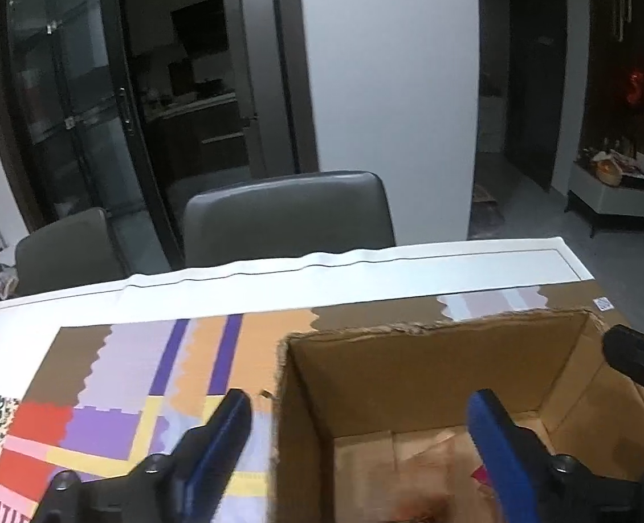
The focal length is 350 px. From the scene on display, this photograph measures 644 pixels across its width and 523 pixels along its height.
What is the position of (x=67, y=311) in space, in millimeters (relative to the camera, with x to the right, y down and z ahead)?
(-514, 80, 563)

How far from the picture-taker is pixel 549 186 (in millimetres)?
2298

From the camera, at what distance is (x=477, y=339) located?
21.9 centimetres

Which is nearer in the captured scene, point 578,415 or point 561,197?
point 578,415

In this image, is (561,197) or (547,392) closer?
(547,392)

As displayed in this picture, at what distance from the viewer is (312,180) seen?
0.59 metres

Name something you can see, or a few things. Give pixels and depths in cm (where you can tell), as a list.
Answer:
- patterned table mat (135, 416): 35.1 cm
- cardboard box (301, 461)

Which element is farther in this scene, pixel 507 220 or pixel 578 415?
pixel 507 220

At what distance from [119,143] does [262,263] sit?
1.21 meters

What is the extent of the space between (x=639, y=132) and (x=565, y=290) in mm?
2385

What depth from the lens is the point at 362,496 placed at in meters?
0.25

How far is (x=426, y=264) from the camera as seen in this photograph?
52.3 cm

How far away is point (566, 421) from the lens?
227 millimetres

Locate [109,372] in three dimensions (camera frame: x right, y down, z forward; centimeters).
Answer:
(-31.0, 14.6, 41.8)

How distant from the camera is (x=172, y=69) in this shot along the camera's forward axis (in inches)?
115.22

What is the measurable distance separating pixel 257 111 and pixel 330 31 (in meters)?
0.48

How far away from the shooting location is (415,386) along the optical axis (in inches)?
9.80

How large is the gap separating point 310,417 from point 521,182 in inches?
113.07
